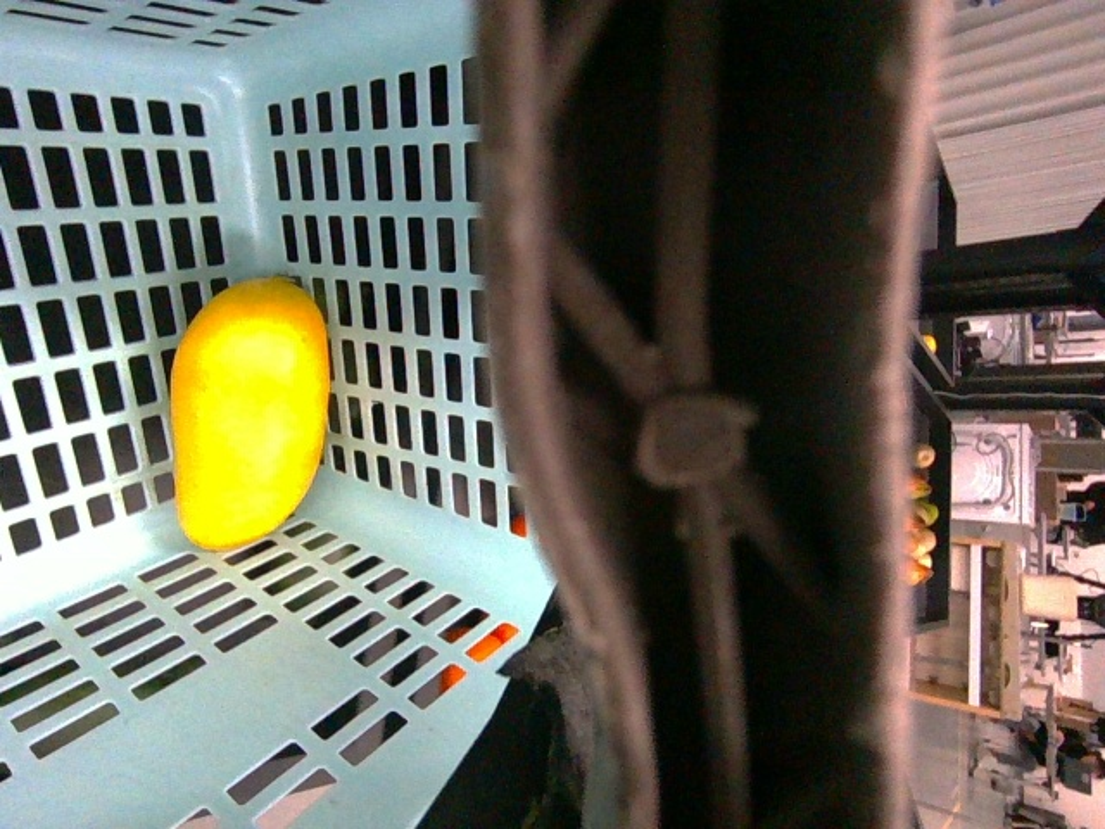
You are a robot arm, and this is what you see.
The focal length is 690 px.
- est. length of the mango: 4.6 in
